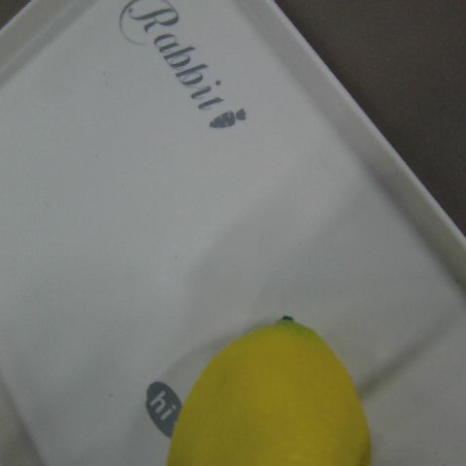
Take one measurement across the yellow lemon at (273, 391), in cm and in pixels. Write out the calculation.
True size ~ 5.6 cm
Opposite edges: (191, 391), (355, 391)
Size in the image = 355 - 191 = 164 px
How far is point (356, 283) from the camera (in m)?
0.180
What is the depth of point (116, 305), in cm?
20.9
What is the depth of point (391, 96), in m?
0.185
